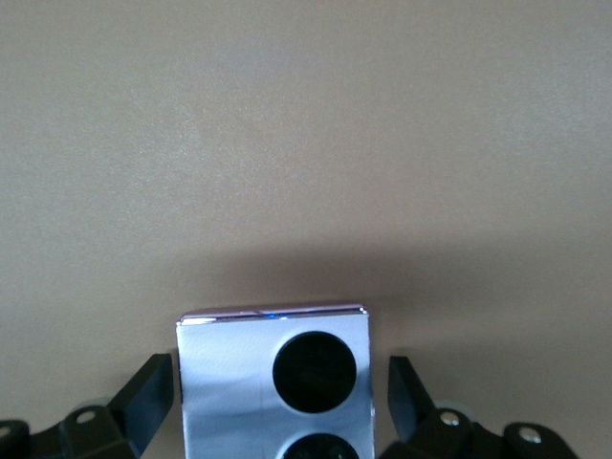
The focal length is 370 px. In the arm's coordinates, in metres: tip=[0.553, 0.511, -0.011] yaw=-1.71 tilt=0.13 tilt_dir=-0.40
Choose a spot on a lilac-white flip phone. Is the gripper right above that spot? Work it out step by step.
Lilac-white flip phone: pixel (274, 383)
Going straight down, the gripper lands at: (284, 365)
Offset right in the picture ≈ -0.003 m
Offset up in the picture ≈ 0.001 m
Picture right, in the arm's axes = (cos(yaw), sin(yaw)) = (cos(-1.71), sin(-1.71)) = (-0.139, -0.990)
Picture up, in the arm's axes = (-sin(yaw), cos(yaw)) = (0.990, -0.139)
Move = offset right × picture right + offset up × picture up = -0.003 × (-0.139, -0.990) + 0.001 × (0.990, -0.139) = (0.001, 0.003) m
Target = tip + move = (0.553, 0.511) + (0.001, 0.003) = (0.554, 0.514) m
Distance to move = √(0.001² + 0.003²) = 0.003 m
Lined up (within 0.02 m)? 0.003 < 0.02, so yes
